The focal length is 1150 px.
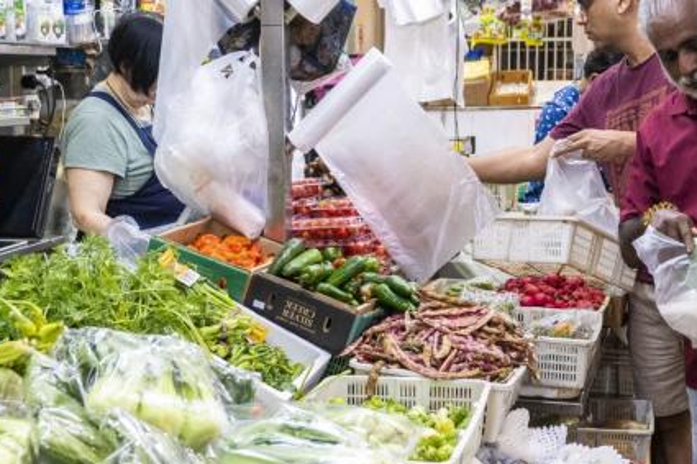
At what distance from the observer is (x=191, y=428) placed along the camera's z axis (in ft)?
6.89

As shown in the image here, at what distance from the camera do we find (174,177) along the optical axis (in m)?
3.66

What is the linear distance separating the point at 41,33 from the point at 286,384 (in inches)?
134

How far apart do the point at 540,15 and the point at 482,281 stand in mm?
3735

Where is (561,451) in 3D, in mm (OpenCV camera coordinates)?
(585, 604, 3134)

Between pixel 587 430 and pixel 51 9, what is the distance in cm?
326

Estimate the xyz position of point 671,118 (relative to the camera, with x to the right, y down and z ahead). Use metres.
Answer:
(0.91, -0.32, 3.23)

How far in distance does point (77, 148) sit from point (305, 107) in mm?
1296

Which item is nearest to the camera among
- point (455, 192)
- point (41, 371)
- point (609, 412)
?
point (41, 371)

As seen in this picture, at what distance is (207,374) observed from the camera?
7.50ft

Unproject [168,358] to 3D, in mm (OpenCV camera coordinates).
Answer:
(-351, 246, 2222)

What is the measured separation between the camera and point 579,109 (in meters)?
4.52

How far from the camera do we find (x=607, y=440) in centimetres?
419

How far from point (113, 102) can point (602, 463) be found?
7.46 feet

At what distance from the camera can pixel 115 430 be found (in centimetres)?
194

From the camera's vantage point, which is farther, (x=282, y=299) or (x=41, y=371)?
(x=282, y=299)

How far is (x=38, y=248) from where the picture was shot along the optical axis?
5.61 meters

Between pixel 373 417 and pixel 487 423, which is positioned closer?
pixel 373 417

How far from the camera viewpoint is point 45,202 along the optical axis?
5766mm

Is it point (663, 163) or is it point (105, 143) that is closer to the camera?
point (663, 163)

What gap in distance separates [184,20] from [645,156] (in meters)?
1.57

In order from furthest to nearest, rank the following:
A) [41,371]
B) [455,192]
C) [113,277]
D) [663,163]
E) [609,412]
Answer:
[609,412] → [455,192] → [663,163] → [113,277] → [41,371]

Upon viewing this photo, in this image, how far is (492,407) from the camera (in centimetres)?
294
